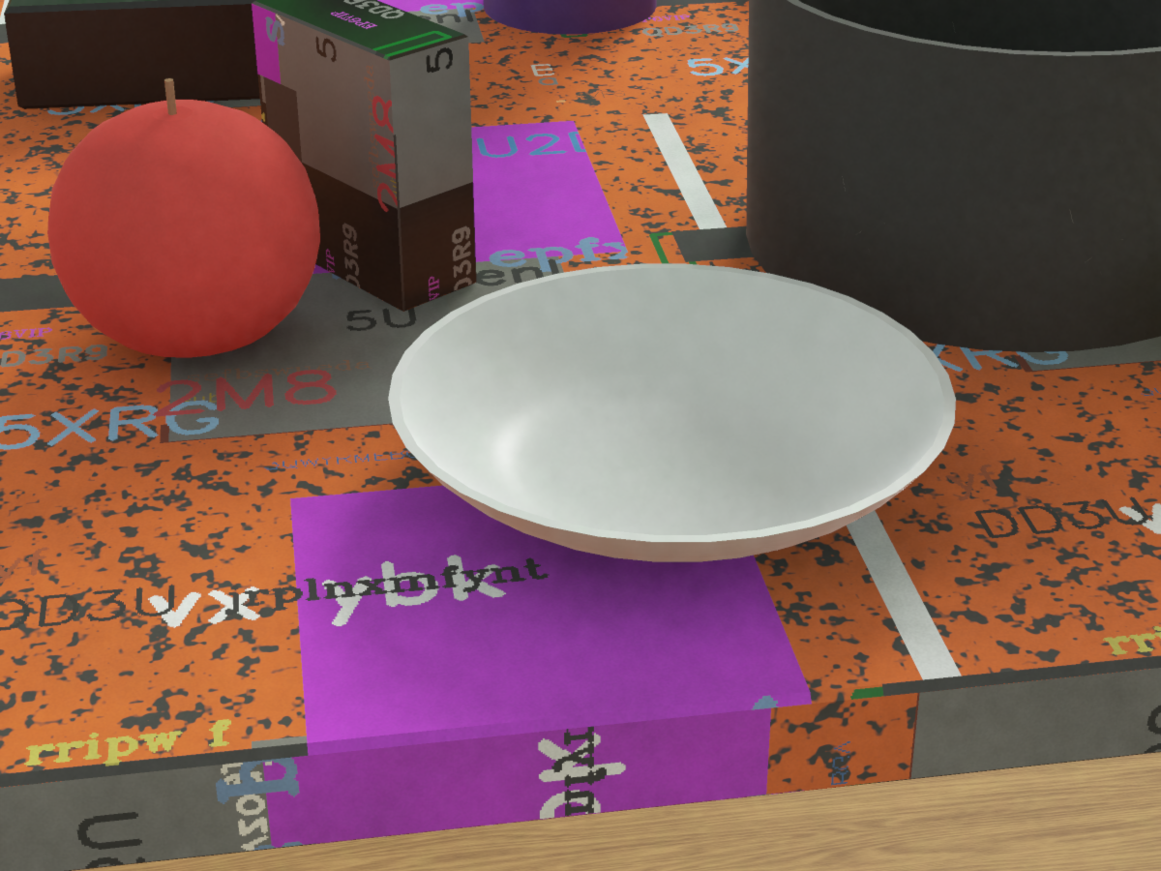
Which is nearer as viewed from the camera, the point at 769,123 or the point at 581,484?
the point at 581,484

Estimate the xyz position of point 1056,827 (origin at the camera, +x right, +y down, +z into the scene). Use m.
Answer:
(0.362, 0.299, 1.558)

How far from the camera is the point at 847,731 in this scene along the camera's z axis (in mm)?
482

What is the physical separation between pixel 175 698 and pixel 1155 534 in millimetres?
253

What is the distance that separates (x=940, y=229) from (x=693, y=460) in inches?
4.39

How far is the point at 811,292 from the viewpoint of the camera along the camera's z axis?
59.5cm

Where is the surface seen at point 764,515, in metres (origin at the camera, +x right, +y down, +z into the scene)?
(0.048, 0.021, 0.535)

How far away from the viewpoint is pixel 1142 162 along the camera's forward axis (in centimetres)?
59.0

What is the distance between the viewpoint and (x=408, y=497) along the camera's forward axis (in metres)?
0.55

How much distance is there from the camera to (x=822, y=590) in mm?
512

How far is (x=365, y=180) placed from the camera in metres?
0.63

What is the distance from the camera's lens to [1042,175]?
589 millimetres

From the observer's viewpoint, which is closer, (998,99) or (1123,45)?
(998,99)

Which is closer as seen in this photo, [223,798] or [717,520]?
[223,798]

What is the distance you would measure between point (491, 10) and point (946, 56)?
343 millimetres

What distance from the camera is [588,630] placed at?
49.8 centimetres

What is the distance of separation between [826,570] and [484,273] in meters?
0.20

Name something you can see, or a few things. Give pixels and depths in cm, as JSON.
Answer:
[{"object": "bowl", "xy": [671, 409], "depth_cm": 58.3}]
